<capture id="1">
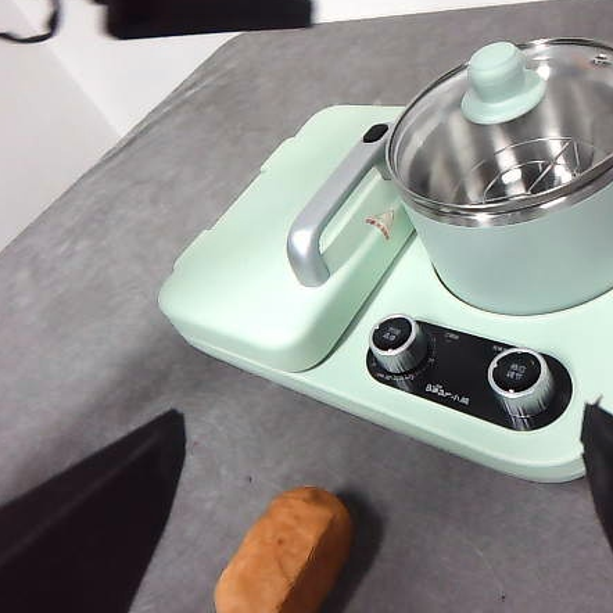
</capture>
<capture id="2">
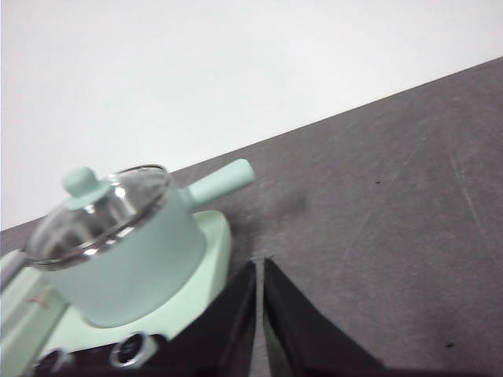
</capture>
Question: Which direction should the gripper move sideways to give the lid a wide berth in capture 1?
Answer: Left

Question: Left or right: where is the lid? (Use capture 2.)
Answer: Left

